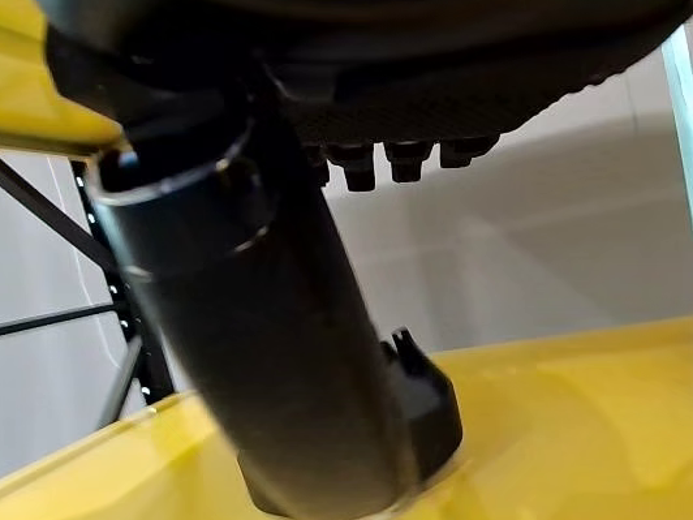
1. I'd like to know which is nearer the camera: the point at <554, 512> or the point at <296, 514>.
the point at <296, 514>
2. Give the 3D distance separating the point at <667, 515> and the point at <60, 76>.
approx. 17 cm
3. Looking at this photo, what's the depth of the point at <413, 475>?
approx. 8 cm
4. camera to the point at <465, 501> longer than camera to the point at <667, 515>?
yep
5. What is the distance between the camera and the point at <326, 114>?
approx. 5 cm
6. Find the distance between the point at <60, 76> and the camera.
approx. 6 cm
